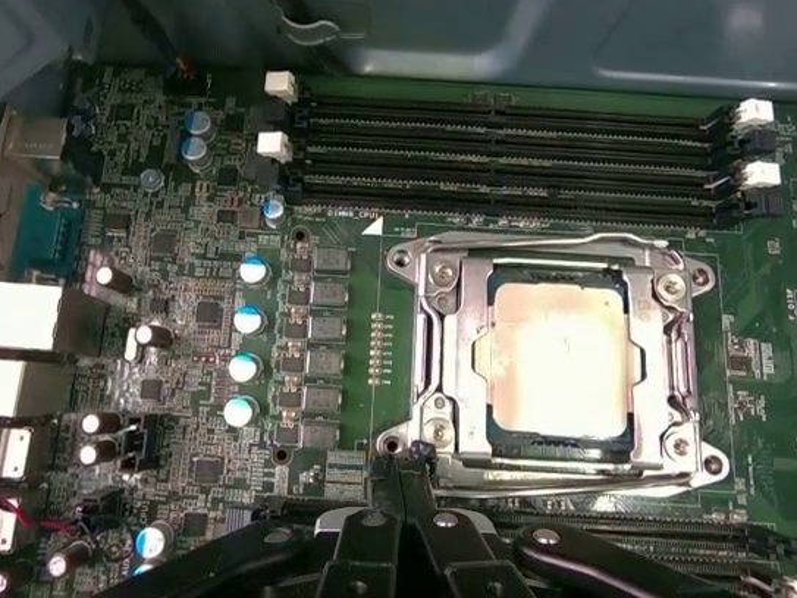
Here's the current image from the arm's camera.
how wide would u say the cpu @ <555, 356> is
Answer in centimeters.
Approx. 4.6 cm.
